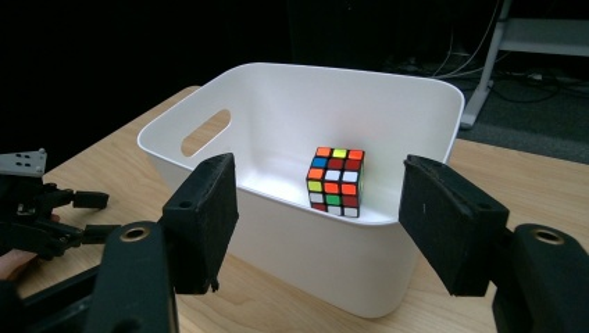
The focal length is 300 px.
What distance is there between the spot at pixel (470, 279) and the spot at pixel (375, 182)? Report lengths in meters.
0.297
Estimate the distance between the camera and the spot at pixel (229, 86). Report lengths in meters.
0.367
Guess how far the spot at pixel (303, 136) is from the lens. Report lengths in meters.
0.398
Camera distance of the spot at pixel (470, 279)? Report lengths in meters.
0.075
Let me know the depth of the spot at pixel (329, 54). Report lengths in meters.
1.550
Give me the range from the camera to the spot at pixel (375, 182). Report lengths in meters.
0.366
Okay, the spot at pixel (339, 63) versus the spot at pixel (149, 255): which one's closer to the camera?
spot at pixel (149, 255)
